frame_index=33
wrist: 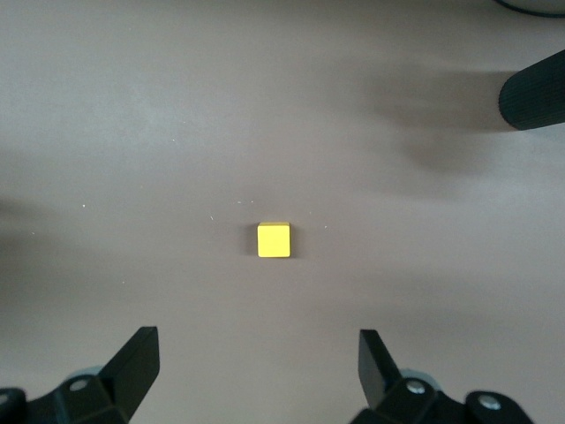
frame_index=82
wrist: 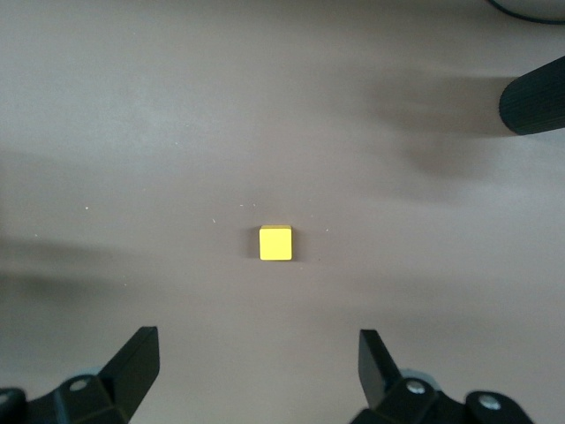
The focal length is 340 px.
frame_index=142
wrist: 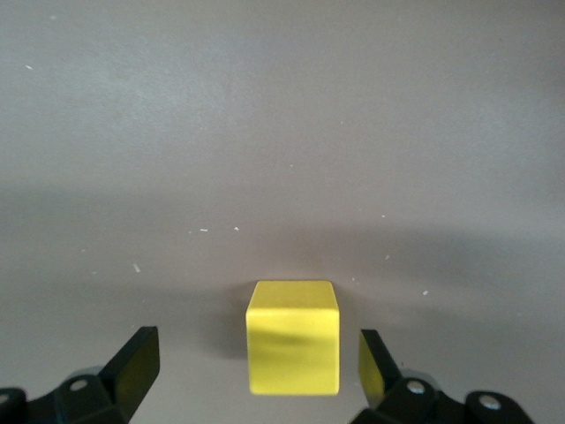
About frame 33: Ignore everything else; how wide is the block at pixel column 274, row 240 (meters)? 0.051 m
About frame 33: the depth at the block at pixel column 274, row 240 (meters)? 0.535 m
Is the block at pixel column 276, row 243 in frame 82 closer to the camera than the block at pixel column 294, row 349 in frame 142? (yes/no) no
